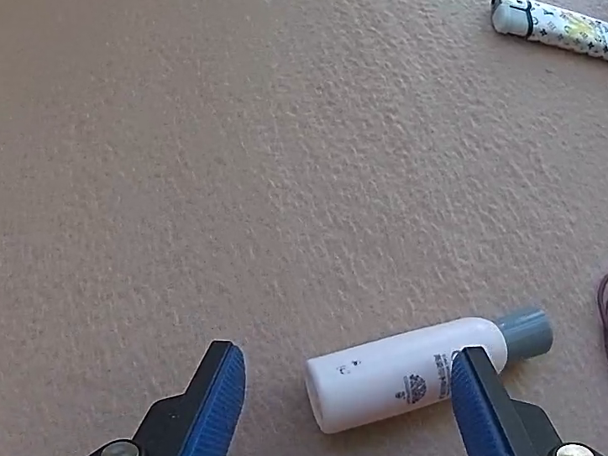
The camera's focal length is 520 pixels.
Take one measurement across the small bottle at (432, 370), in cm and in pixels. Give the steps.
Actual size ≈ 2.1 cm
Edges: (420, 328), (441, 401)
Size in pixels = √((441 − 420)² + (401 − 328)²) = 76 px
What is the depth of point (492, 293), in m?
0.162
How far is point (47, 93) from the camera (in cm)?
16.2
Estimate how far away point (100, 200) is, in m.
0.150
